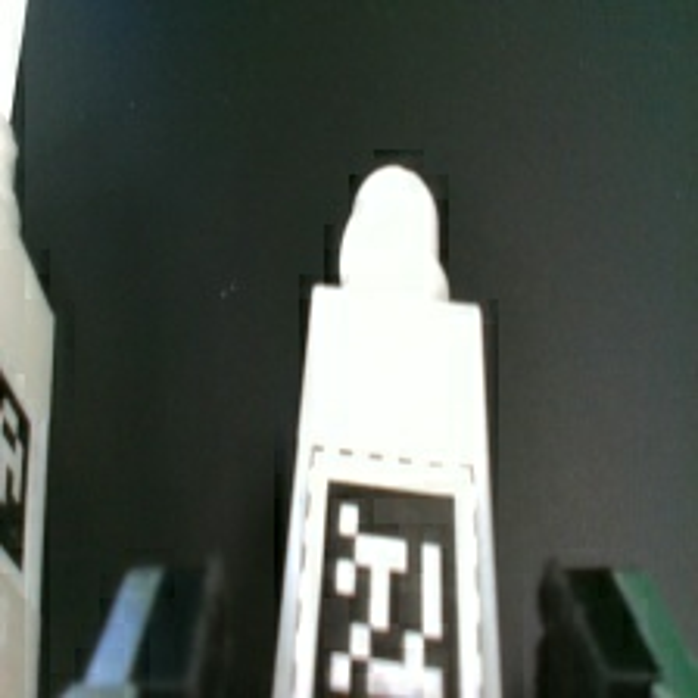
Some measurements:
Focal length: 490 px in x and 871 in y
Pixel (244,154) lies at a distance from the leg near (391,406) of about 8.5 centimeters.
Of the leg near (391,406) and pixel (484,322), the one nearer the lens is the leg near (391,406).
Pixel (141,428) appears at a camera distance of 11.4 centimeters.
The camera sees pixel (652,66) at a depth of 16.4 centimeters.
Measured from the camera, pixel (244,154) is 14.6 centimeters away.
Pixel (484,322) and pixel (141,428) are 8.4 centimeters apart.
